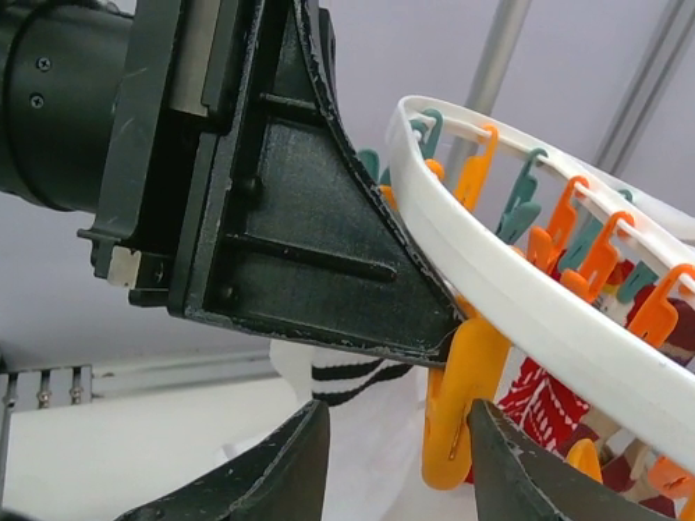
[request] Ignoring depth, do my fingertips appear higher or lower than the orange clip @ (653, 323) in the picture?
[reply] Lower
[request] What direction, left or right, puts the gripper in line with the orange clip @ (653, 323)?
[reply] Right
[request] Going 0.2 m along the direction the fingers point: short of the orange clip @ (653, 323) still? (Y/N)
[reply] N
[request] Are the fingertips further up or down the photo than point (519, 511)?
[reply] Up
